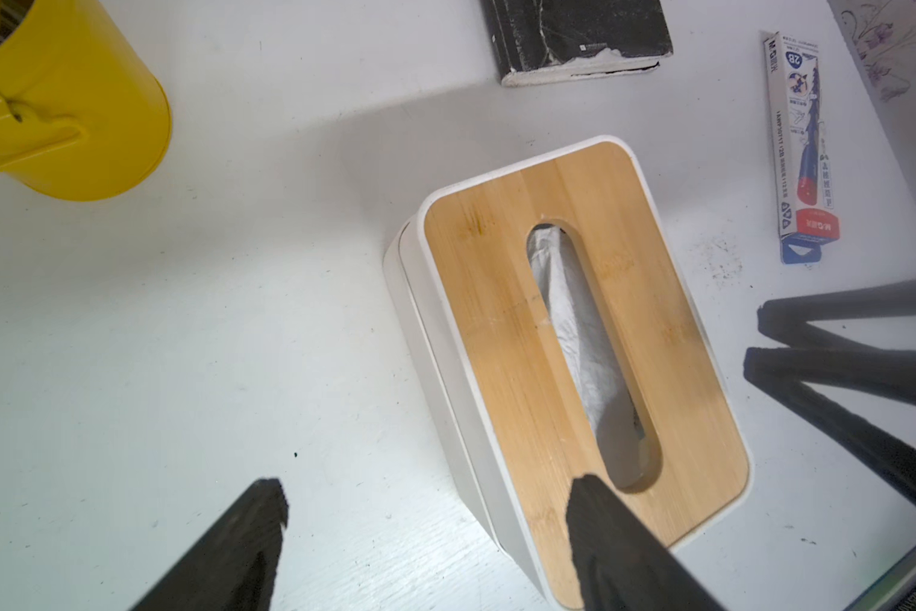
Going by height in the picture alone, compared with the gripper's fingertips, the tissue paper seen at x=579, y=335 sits higher.
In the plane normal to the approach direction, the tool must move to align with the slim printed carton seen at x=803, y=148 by 0.332 m right and 0.013 m up.
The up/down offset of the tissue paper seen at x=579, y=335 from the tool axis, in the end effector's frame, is 0.039 m down.
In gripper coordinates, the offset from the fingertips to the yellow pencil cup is 0.149 m left, 0.071 m up and 0.115 m forward.
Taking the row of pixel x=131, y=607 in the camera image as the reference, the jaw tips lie above it.
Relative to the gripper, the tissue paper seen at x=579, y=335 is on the right.
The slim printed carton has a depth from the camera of 0.359 m.
